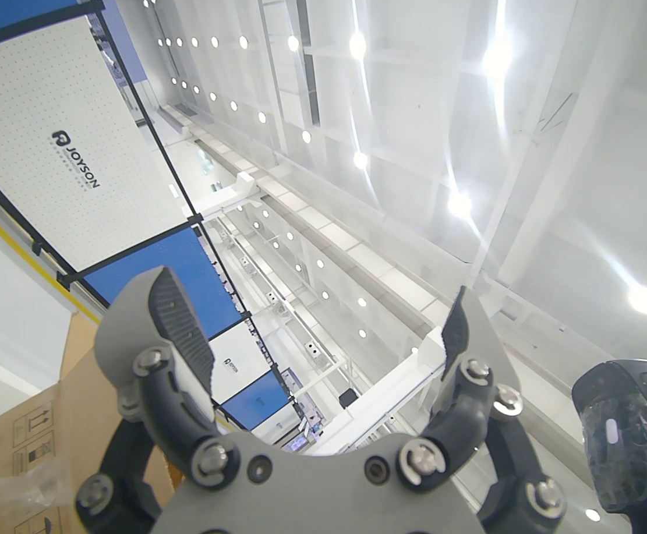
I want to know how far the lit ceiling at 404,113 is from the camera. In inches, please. 193.4 inches
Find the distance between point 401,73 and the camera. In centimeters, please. 456.9 centimeters
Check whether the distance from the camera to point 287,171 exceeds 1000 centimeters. Nope
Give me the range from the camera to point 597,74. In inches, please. 104.5 inches
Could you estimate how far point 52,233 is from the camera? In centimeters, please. 192.0 centimeters
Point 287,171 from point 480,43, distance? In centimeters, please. 590.4 centimeters
